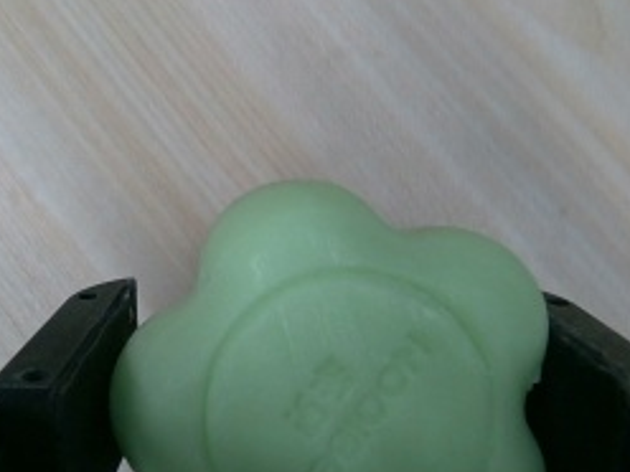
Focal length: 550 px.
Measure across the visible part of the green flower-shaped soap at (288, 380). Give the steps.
Actual size ≈ 5.8 cm
Edge pixels: (115, 380), (532, 380)
Apparent size = 532 - 115 = 417 px
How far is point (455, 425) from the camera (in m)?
0.069
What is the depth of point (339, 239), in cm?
7.1
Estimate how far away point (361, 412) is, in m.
0.068
